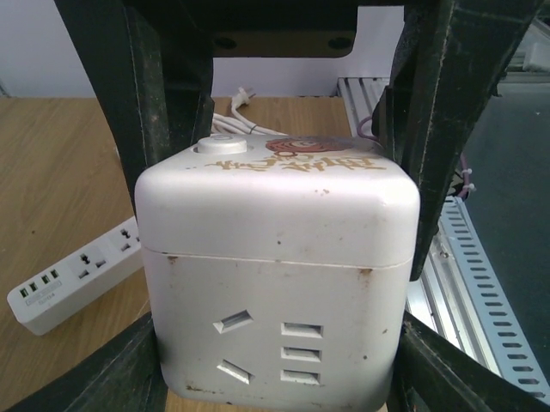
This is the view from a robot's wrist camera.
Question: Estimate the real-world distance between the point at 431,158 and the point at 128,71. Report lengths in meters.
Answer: ~0.067 m

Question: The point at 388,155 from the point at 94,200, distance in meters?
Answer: Roughly 0.475 m.

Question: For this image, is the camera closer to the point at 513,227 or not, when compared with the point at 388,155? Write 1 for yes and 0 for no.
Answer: 0

